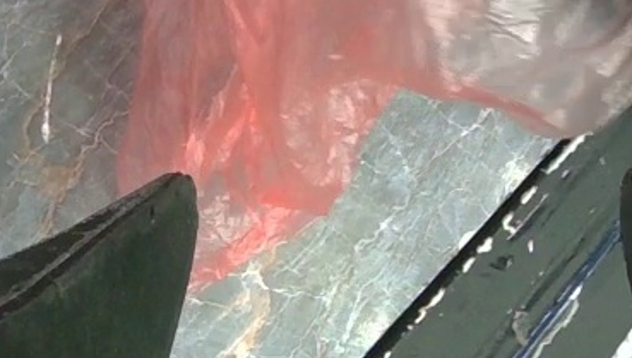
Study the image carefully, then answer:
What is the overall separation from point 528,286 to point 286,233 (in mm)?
133

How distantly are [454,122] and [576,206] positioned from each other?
0.090 metres

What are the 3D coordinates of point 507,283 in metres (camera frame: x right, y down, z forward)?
(0.090, 0.049, 0.344)

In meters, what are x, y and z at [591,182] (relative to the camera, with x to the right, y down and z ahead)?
(0.139, 0.002, 0.362)

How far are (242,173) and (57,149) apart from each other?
0.200 feet

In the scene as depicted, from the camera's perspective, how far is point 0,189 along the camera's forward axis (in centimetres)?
23.7

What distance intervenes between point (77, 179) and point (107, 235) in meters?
0.139

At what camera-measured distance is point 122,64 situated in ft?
0.809

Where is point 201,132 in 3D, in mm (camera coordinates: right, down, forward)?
(-38, -16, 261)

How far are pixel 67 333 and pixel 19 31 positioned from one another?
155 mm

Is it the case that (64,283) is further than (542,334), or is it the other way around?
(542,334)

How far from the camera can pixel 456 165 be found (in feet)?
1.048

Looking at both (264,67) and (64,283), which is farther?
(264,67)

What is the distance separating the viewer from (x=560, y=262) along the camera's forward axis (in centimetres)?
35.9

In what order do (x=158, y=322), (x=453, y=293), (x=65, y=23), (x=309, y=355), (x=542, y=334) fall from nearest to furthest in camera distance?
(x=158, y=322), (x=65, y=23), (x=309, y=355), (x=453, y=293), (x=542, y=334)

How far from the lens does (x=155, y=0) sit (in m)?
0.248

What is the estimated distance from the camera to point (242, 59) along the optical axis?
10.36 inches

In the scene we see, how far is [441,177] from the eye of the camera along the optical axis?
317 millimetres

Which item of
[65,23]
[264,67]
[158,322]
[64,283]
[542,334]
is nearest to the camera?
[64,283]

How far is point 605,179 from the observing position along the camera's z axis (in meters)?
0.366

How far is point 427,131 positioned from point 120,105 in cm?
12.5

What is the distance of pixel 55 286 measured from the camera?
99mm

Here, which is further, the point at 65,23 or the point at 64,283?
the point at 65,23
